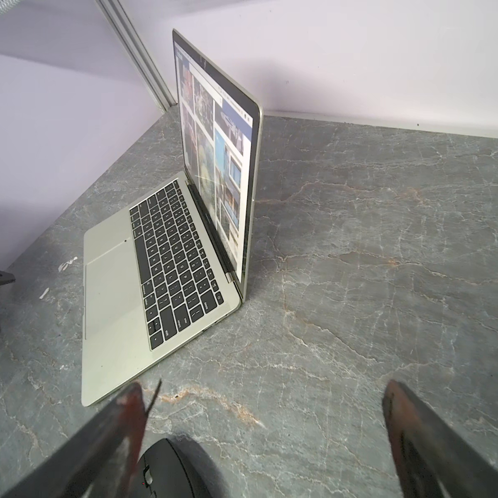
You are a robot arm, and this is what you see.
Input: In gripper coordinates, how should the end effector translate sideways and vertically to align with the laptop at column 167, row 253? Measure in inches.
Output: Left by 6 in, down by 4 in
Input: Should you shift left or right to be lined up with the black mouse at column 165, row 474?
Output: Left
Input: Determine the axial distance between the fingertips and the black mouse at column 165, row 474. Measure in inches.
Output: 3 in
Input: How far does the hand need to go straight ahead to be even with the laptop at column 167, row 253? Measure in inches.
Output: 12 in
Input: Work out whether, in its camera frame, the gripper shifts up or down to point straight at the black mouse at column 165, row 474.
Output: Down
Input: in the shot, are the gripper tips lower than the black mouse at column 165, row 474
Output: No
